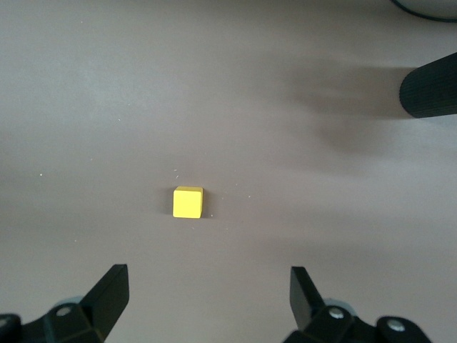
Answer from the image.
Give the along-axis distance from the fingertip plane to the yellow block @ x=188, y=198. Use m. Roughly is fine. about 0.32 metres
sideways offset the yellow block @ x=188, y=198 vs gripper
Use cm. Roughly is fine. 6 centimetres left
